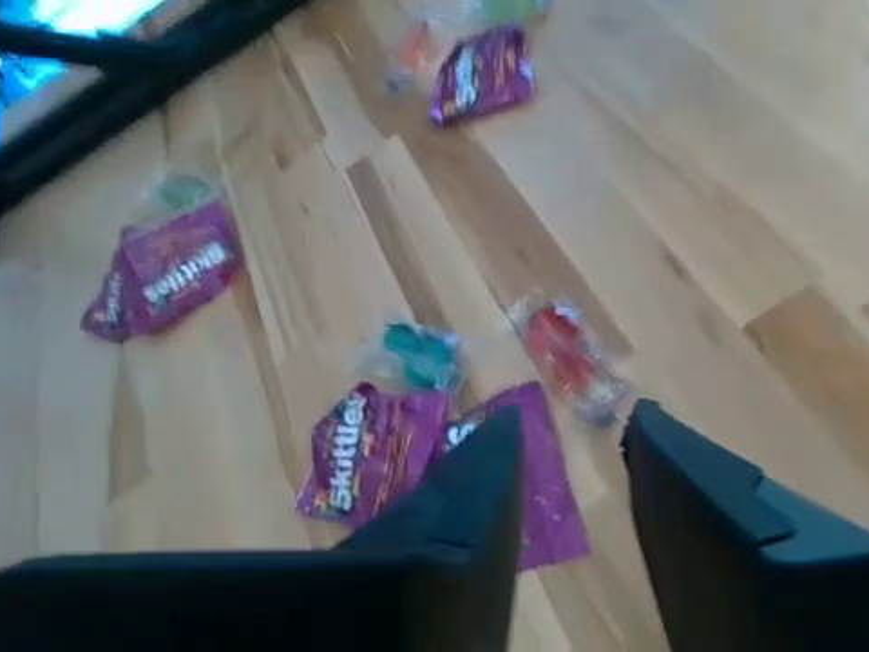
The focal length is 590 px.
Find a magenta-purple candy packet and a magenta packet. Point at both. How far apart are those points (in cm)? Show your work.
Magenta-purple candy packet: pixel (484, 84), depth ≈ 38.4 cm
Magenta packet: pixel (375, 435), depth ≈ 29.5 cm
Offset across the image ≈ 21.8 cm
Depth offset = 38.4 - 29.5 = 8.9 cm
Straight-line distance = √(offset across the image² + depth offset²) = √(21.8² + 8.9²) = 23.5 cm
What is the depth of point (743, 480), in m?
0.07
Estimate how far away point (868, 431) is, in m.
0.23
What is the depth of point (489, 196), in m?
0.35
